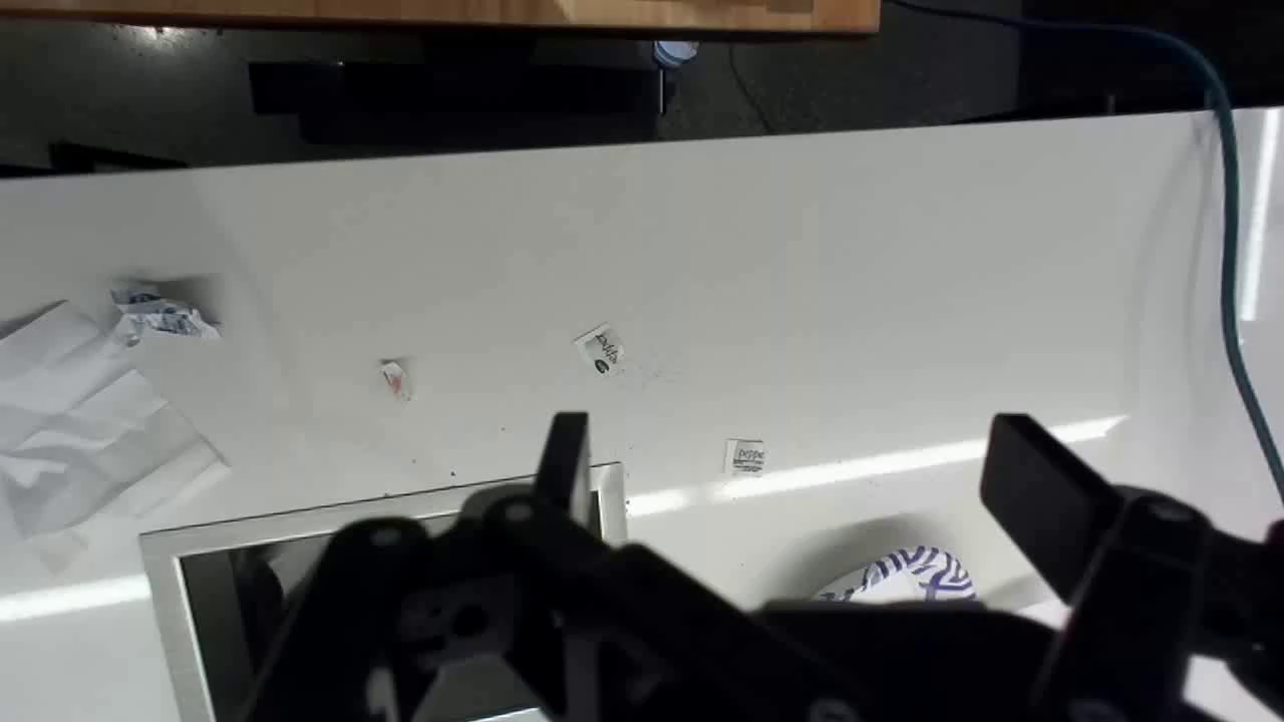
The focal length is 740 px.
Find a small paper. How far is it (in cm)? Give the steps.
Location: (599, 344)
Endpoints: (592, 331), (615, 374)
Apparent size = sqrt((615 - 592)^2 + (374 - 331)^2) = 49 px
Real size: about 3.2 cm
Depth = focal length * real size / apparent size = 740 * 3.2 / 49 = 48.3 cm
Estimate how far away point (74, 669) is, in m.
0.445
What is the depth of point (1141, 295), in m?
0.569
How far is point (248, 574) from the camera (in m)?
0.482
